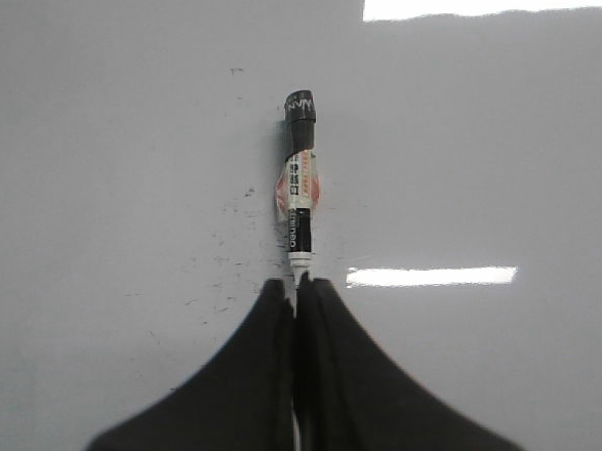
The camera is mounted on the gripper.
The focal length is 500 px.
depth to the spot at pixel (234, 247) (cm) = 33.9
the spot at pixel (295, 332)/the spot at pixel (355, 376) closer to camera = spot at pixel (355, 376)
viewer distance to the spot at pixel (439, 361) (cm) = 32.5
